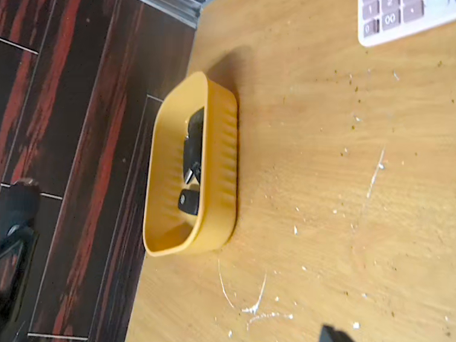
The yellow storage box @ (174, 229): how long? Roughly 0.240 m.
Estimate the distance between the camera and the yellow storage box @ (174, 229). Roughly 0.620 m.
